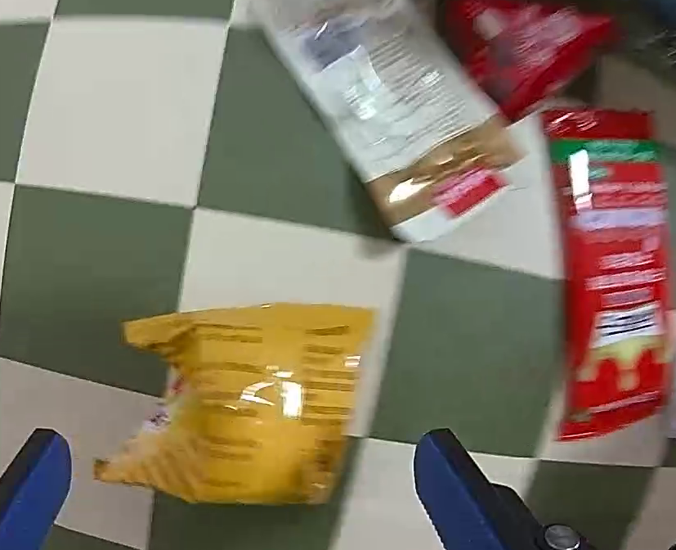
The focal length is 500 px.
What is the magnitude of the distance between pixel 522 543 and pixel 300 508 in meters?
0.126

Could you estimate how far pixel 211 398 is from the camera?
0.131 meters

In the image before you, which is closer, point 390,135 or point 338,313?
point 338,313

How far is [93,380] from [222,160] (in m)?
0.096

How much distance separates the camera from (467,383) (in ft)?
0.601

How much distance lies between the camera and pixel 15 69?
16.2 centimetres

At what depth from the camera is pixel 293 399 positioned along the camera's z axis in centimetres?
13.9

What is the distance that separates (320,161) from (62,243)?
10.1 cm

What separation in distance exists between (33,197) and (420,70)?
0.507ft

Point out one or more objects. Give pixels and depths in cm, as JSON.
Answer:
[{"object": "yellow bag", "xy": [245, 403], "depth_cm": 13.4}]

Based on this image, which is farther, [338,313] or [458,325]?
[458,325]

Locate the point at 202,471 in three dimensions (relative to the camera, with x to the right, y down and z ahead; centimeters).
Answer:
(-3.7, 5.5, 13.0)

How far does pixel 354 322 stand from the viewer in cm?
15.0

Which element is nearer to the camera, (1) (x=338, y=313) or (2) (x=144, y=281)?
(1) (x=338, y=313)

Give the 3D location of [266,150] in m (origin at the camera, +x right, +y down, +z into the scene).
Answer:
(-0.024, -0.044, 0.173)

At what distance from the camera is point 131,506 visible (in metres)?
0.174

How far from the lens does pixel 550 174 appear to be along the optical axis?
0.597 ft

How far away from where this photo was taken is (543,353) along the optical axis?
0.185m
